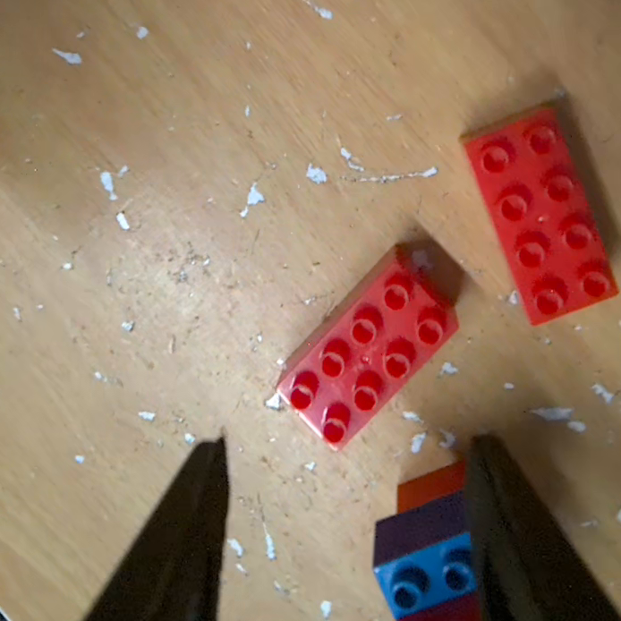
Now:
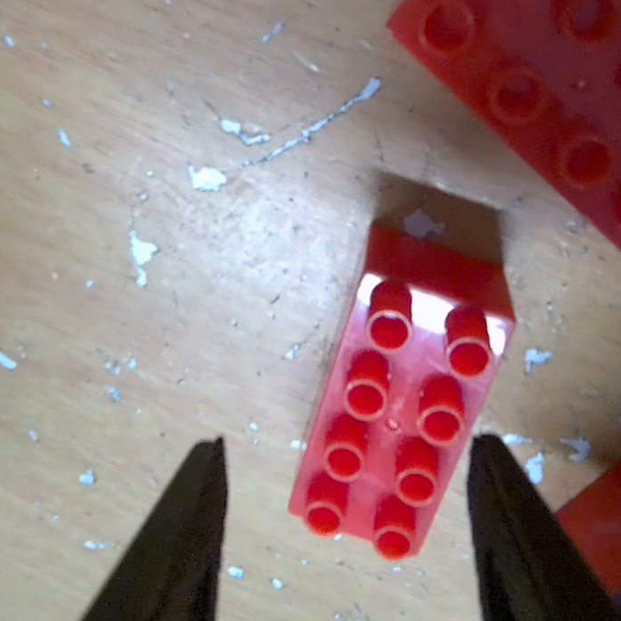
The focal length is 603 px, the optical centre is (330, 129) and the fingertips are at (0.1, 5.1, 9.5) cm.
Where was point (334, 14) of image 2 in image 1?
[429, 125]
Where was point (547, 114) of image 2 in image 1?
[523, 224]
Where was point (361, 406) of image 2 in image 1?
[356, 336]
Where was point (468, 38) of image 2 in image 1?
[503, 168]
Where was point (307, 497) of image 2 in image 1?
[294, 382]
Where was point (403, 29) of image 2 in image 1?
[471, 149]
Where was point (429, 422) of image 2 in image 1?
[388, 364]
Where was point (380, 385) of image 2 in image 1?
[373, 328]
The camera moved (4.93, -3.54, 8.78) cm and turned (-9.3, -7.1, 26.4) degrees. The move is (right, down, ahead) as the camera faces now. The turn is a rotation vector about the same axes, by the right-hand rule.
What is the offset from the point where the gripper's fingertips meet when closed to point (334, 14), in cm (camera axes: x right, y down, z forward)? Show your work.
Match in image 1: (429, 125)
Lens distortion: small
Corrected for the turn = (429, 125) rotated by (9.3, 7.1, -26.4) degrees = (472, -36)
Disparity in x = 472 - 334 = 138 px
Pixels from centre = 472 - 330 = 142 px
Depth = (focal length * move right - pixels from centre * move ahead) / disparity = (603 * 4.93 - 142 * 8.78) / 138 = (2972.79 - 1246.76) / 138 = 1726.03 / 138 = 12.5 cm
Right of the camera: about 0.1 cm
Down from the camera: about -2.2 cm
Offset = (right, down, depth) - fingertips = (0.1, -2.2, 12.5) - (0.1, 5.1, 9.5) = (0.0, -7.3, 3.0) cm
Is that point where the fingertips would close? no
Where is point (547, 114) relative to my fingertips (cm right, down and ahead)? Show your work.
Match in image 1: (523, 224)
Lens distortion: small, but non-square pixels can throw off triangulation
Estimated depth: about 10.3 cm
Right of the camera = (x - centre x) * depth / focal length = (547 - 330) * 10.3 / 603 = 3.7 cm
Down from the camera = (y - centre y) * depth / focal length = (114 - 129) * 10.3 / 603 = -0.3 cm
Offset = (right, down, depth) - fingertips = (3.7, -0.3, 10.3) - (0.1, 5.1, 9.5) = (3.6, -5.4, 0.8) cm
Is that point where the fingertips would close? no
